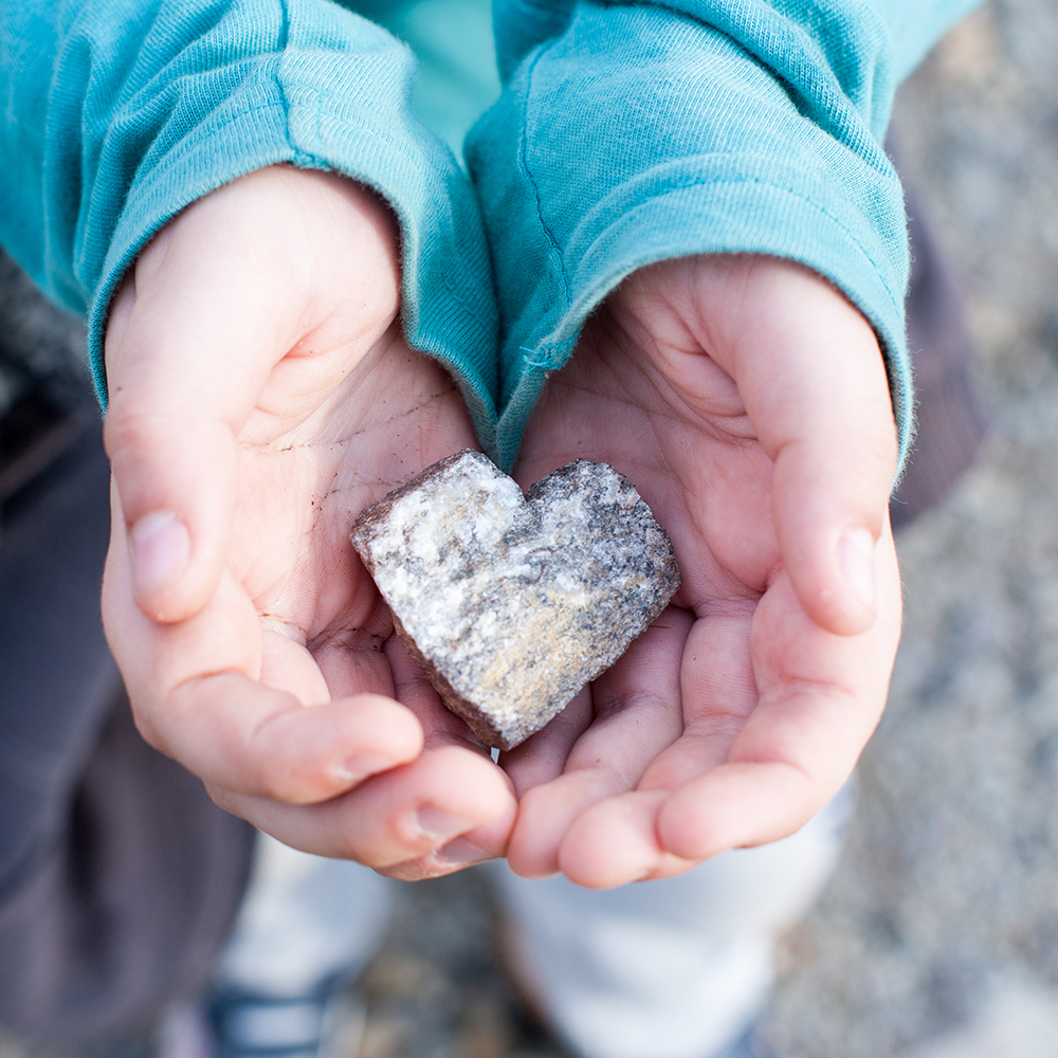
**Question:** Across, is the heart-shaped rock at pixel (516, 583) bigger than 1 inch? True or false?
**Answer:** true

**Question:** distance camera the heart-shaped rock at pixel (516, 583)
In inches, please. Tell me briefly.
**Answer:** 10 inches, roughly.

